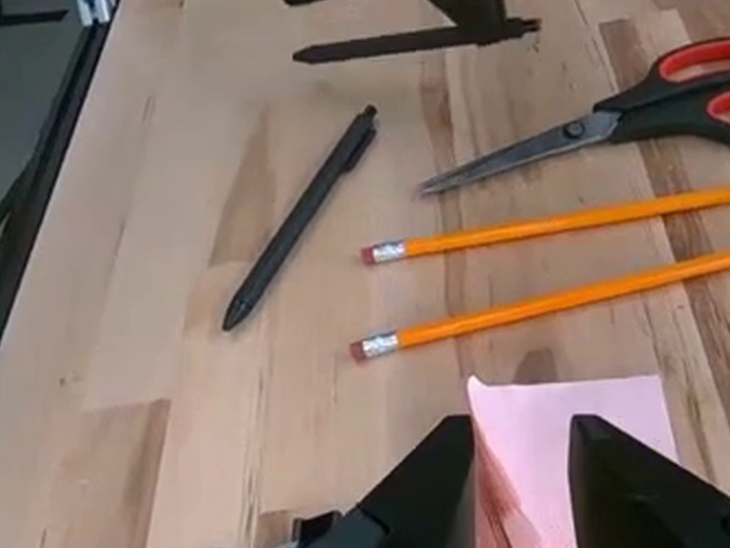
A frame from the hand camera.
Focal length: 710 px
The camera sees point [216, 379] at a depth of 12 inches.
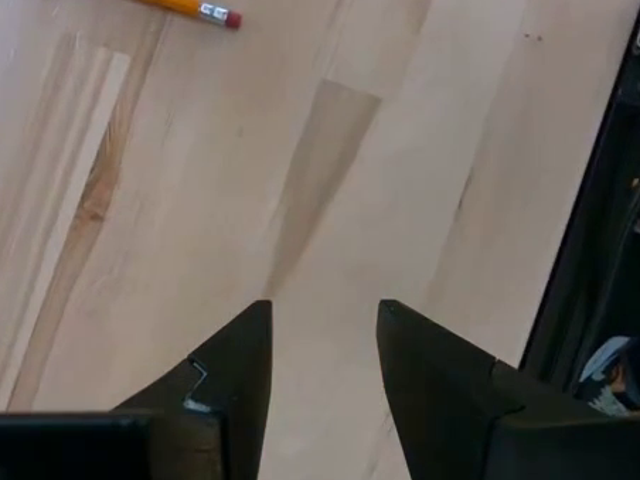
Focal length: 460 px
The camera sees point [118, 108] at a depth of 9 inches.
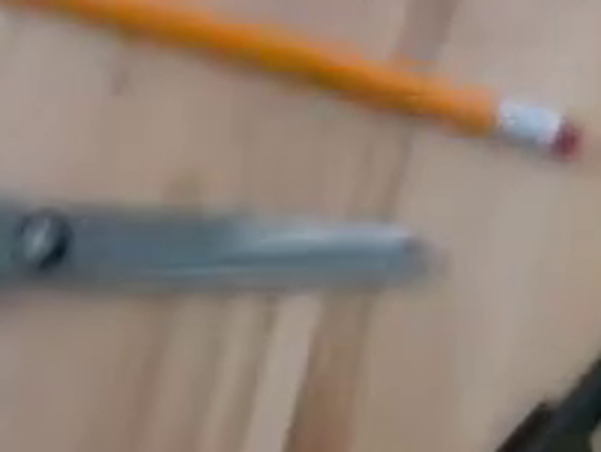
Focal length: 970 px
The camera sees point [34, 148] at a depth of 9 inches.
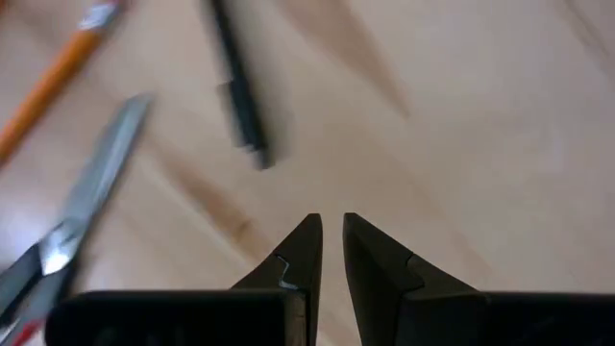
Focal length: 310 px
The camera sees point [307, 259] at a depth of 3 inches.
